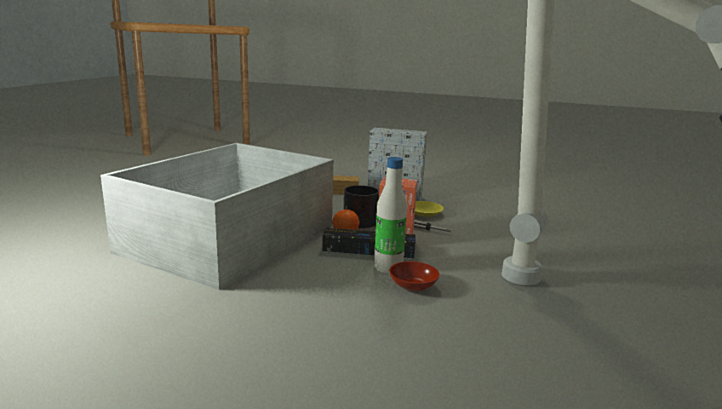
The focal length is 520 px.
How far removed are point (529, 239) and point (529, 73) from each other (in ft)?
1.009

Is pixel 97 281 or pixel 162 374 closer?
pixel 162 374

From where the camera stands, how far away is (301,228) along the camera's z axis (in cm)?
117.1

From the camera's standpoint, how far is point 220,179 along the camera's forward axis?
1332mm

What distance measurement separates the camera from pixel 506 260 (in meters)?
1.052

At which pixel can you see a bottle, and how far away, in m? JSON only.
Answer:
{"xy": [391, 219], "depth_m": 1.017}

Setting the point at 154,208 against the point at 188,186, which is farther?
the point at 188,186

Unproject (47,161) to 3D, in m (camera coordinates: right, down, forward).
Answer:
(-1.066, -0.146, 1.763)

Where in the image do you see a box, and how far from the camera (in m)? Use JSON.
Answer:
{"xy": [358, 242], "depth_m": 1.128}

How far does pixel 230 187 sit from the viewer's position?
4.502ft

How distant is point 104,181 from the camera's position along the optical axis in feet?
3.396

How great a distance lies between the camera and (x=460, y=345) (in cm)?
81.9

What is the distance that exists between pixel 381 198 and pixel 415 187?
0.477ft

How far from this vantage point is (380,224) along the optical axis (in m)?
1.032

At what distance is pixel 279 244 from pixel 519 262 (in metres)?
0.494

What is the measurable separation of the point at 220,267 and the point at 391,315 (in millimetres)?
323

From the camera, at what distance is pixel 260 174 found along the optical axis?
1351mm

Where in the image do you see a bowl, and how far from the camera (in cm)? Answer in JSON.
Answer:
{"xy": [414, 274], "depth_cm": 103.3}

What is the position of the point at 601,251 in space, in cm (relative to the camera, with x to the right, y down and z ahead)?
(55.9, 11.0, 120.6)
